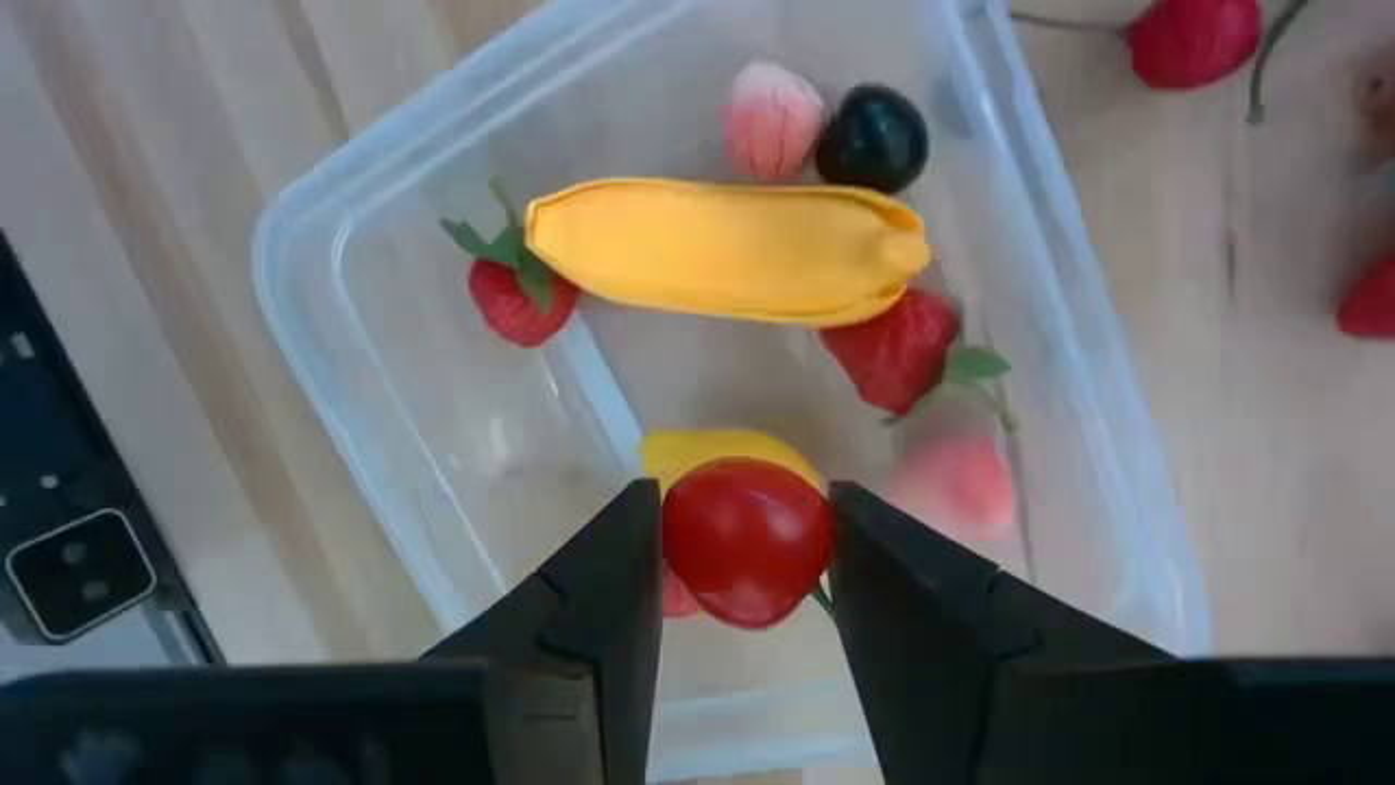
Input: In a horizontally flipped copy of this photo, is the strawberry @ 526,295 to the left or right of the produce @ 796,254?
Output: right
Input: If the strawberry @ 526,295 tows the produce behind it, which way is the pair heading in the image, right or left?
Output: left
